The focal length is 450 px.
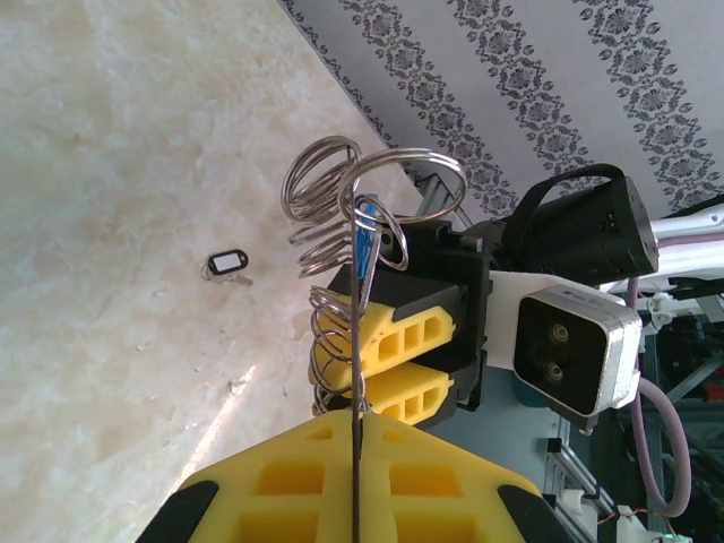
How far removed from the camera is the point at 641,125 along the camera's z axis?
0.63 m

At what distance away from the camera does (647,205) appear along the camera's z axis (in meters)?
0.70

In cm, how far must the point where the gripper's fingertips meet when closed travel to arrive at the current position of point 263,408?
38.6

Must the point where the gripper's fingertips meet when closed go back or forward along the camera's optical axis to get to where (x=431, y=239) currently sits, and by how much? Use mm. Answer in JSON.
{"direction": "forward", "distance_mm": 121}

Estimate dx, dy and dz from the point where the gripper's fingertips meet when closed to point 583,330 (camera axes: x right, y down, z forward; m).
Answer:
(0.090, -0.012, 0.081)

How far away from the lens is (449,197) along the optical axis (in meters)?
0.83

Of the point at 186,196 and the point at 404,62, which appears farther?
the point at 404,62

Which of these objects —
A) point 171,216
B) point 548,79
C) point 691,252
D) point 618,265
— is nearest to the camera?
point 618,265

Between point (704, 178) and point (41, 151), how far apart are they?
2.710 feet

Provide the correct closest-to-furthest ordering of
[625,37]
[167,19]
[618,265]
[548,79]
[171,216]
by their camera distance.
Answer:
[618,265] < [171,216] < [167,19] < [625,37] < [548,79]

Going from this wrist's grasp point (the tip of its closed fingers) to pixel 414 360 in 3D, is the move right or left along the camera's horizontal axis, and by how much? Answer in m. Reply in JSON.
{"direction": "right", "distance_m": 0.028}

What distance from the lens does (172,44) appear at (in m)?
0.49

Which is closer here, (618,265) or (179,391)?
(618,265)

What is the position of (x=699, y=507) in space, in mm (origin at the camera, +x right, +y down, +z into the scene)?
(2294, 1543, 2929)

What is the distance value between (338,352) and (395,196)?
56.5cm

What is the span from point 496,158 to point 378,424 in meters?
0.74

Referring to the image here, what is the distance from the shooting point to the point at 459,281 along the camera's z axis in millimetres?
208

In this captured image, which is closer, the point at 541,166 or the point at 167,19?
the point at 167,19

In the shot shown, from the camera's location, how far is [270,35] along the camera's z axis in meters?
0.60

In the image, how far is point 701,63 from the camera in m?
0.56

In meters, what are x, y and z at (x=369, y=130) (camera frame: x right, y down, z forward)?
(0.024, -0.229, 0.704)

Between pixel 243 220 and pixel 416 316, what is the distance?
0.36 metres

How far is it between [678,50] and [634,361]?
22.74 inches

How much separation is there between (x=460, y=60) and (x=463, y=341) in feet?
1.91

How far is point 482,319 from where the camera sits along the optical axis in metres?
0.21

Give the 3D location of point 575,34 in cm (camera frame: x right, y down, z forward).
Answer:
(29.4, -32.0, 58.5)

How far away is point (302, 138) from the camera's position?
59.5cm
